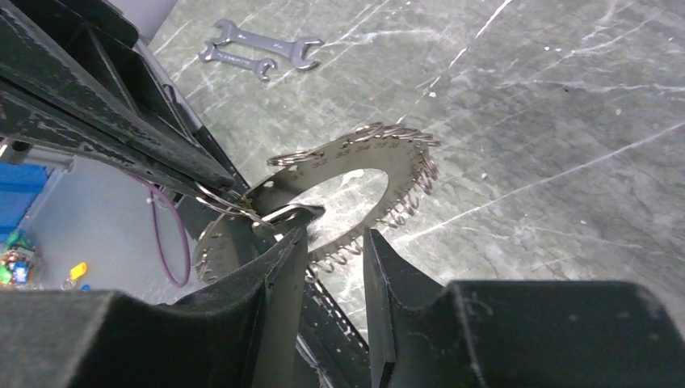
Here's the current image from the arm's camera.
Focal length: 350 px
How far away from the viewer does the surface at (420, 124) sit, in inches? 16.0 inches
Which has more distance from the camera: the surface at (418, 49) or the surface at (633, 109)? the surface at (418, 49)
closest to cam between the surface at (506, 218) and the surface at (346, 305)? the surface at (506, 218)
